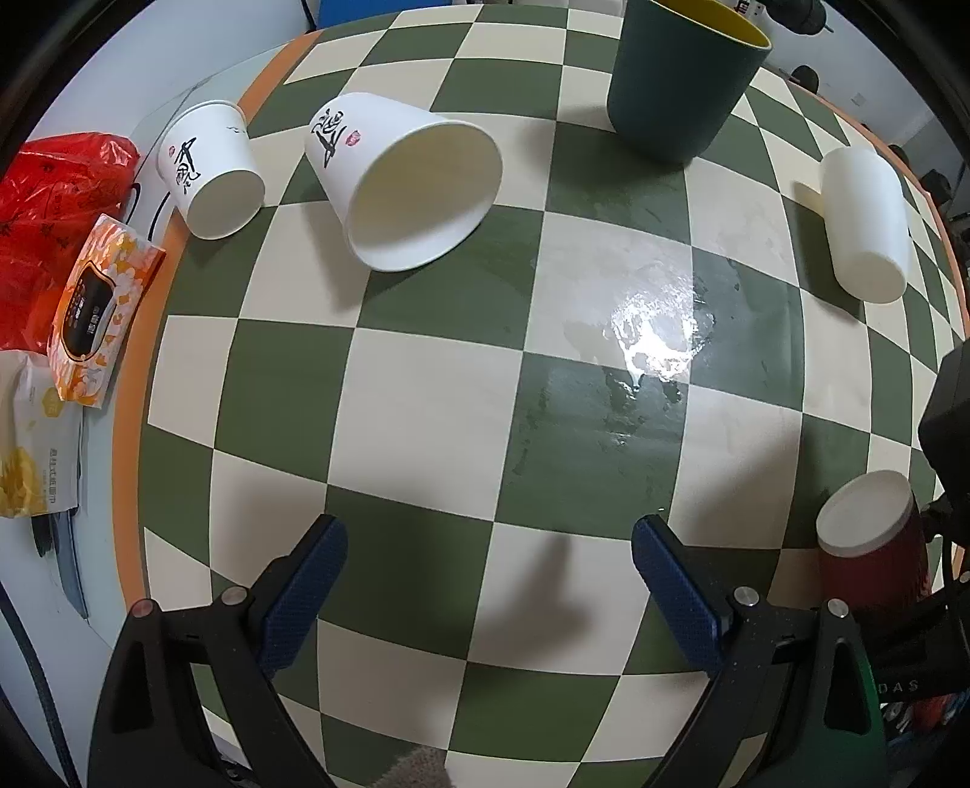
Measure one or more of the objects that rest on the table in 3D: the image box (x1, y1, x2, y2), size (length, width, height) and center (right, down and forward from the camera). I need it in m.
1. white paper cup: [305, 93, 502, 272], [0.085, 0.072, 0.072], [-0.040, -0.109, 0.143] m

